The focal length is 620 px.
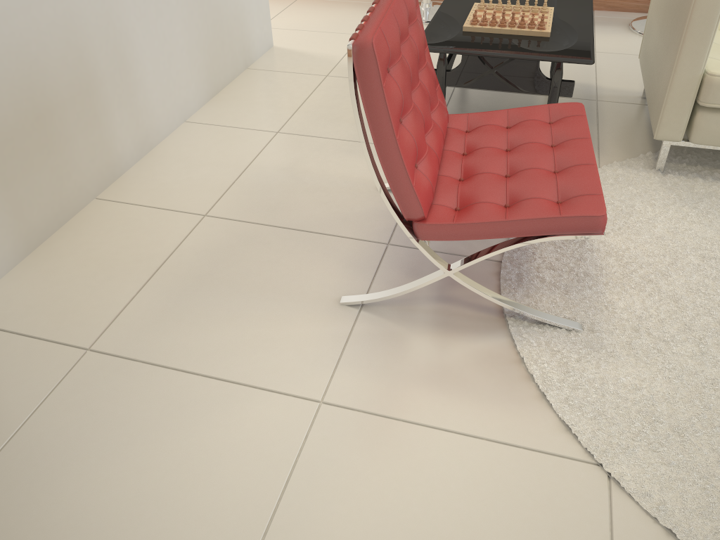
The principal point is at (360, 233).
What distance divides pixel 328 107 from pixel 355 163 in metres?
0.58

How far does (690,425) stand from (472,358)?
54 cm

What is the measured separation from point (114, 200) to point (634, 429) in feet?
6.36

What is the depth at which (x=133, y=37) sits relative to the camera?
2.50m

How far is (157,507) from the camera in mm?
1370

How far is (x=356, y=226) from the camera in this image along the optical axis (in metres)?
2.23

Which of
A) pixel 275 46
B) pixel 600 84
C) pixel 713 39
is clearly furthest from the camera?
pixel 275 46

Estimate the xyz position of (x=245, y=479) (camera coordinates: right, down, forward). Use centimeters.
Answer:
(-26, 56, 142)

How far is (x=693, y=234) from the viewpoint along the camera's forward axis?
213cm

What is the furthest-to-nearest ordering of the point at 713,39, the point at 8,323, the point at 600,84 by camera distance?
the point at 600,84, the point at 713,39, the point at 8,323

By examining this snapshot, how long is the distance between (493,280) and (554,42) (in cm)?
113

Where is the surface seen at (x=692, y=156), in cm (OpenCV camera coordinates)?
(137, -32, 256)

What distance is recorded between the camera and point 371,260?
206 centimetres

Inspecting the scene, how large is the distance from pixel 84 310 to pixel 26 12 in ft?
3.16

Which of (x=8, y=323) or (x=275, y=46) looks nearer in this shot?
(x=8, y=323)

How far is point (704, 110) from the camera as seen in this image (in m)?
2.27

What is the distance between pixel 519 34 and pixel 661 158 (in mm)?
759

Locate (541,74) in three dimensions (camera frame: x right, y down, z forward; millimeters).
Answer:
(718, -628, 2470)

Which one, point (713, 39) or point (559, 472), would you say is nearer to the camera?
point (559, 472)

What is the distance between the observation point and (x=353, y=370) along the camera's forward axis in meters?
1.68

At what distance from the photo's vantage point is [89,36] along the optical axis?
226 centimetres

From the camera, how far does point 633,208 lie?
227cm

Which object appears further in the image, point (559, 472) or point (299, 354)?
point (299, 354)
